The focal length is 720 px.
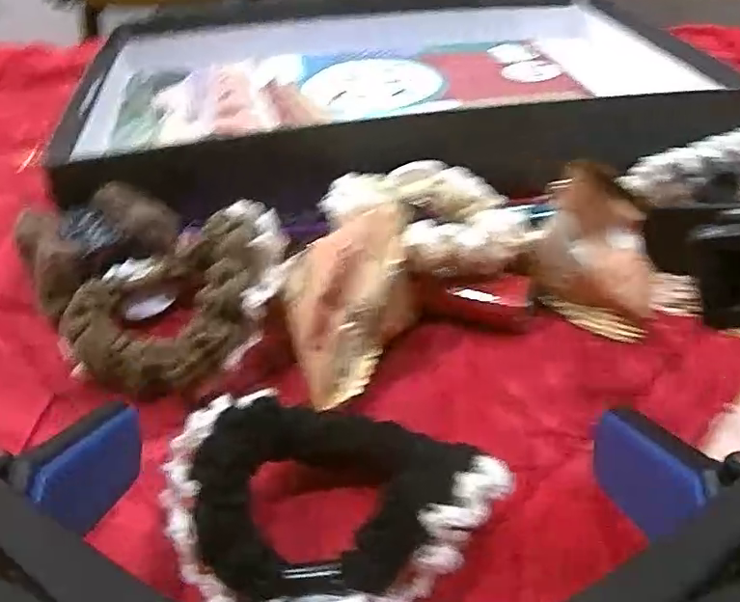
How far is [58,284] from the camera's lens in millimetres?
227

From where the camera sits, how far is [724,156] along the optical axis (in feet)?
0.780

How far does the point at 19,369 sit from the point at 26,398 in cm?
1.6

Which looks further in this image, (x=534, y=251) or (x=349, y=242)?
(x=534, y=251)

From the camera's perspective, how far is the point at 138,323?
236 millimetres

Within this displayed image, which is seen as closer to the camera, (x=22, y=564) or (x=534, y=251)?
(x=22, y=564)

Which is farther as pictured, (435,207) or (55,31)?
(55,31)

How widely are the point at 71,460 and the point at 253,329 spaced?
0.094 metres

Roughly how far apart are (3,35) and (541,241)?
181.2 centimetres

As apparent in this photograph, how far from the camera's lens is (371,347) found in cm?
21.0

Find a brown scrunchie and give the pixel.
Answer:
[169,323]

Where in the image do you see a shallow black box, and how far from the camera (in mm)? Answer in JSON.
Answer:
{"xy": [410, 140], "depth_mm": 275}

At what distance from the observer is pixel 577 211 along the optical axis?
0.740 feet

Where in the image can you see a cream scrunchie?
[449,217]

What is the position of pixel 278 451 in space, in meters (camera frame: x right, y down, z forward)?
(-0.021, 0.035, 0.164)

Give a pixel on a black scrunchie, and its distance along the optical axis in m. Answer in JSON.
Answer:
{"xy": [333, 506], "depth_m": 0.173}

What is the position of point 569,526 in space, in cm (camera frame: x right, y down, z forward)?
(4.9, 5.6, 16.7)

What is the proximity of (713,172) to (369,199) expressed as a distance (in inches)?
4.87

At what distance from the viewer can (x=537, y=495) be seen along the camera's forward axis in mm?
177

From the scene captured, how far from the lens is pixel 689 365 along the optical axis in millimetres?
212

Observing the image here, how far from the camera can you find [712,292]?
0.133 metres
